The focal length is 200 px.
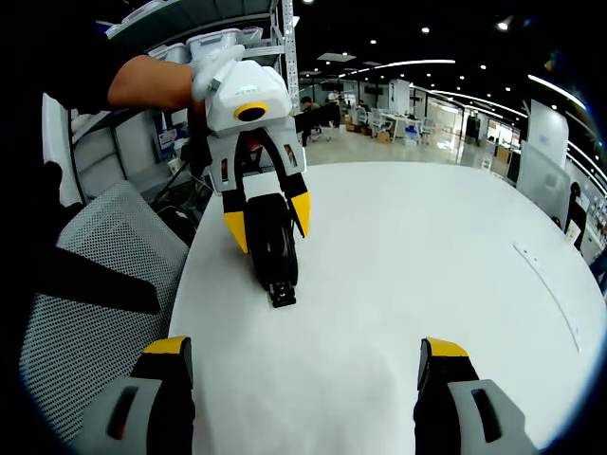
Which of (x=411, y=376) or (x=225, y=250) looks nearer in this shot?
(x=411, y=376)

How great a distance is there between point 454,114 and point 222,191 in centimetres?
624.2

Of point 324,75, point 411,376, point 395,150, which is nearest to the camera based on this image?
point 411,376

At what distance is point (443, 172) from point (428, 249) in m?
0.40

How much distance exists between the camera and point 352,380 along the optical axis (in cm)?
13.2

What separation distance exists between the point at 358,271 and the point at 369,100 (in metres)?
6.17

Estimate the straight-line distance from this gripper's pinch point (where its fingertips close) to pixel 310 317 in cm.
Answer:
6.0

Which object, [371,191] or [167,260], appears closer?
[167,260]

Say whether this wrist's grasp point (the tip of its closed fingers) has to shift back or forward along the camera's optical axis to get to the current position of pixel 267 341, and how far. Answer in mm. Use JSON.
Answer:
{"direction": "forward", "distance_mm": 40}

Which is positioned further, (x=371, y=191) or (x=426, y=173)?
(x=426, y=173)

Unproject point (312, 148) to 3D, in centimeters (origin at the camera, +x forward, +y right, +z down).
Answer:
(344.7, 12.7, -171.6)

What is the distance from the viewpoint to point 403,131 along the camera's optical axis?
3.63 m

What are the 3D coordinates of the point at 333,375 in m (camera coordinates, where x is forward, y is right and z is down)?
(0.137, 0.023, 0.111)

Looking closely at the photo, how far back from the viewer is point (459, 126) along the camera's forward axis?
3.54m

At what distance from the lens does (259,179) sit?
0.51m

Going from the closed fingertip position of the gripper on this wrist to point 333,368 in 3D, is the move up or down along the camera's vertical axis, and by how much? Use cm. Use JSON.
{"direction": "down", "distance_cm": 4.5}

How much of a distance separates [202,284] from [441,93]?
21.420ft

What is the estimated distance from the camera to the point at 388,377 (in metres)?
0.13

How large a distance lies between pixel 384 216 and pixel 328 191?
0.13 meters

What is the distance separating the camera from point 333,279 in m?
0.22

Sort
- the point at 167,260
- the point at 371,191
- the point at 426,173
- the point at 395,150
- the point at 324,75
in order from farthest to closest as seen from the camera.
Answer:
the point at 324,75 > the point at 395,150 > the point at 426,173 > the point at 371,191 > the point at 167,260

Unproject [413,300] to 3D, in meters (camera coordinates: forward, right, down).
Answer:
(0.186, 0.114, 0.063)

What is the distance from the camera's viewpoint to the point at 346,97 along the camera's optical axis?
14.721 feet

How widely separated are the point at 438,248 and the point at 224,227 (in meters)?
0.34

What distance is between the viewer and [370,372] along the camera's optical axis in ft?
0.45

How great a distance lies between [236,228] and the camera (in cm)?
19.7

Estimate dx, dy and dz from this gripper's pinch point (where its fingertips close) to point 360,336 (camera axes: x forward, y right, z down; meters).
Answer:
(0.038, 0.046, 0.025)
